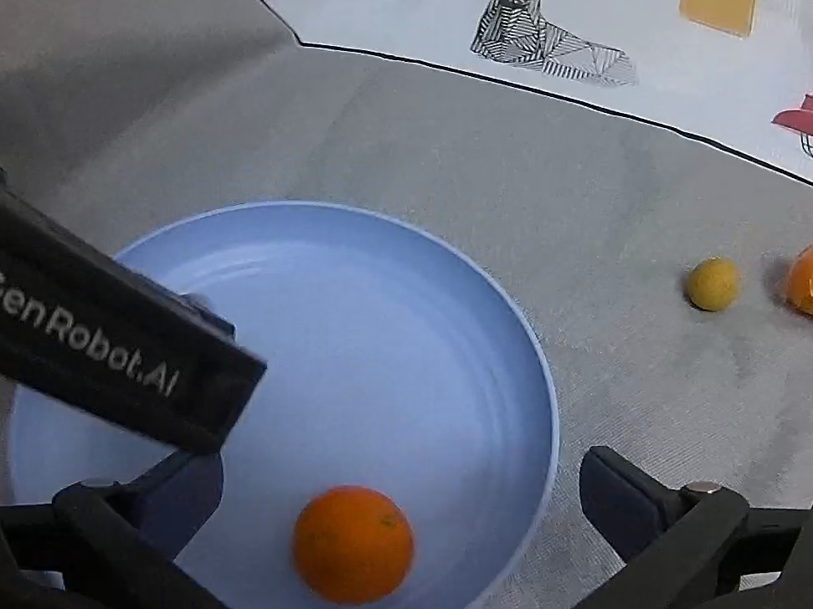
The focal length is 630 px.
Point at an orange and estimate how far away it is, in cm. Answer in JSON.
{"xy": [354, 541], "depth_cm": 17.7}
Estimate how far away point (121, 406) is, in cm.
8.8
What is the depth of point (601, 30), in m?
0.429
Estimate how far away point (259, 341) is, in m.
0.249
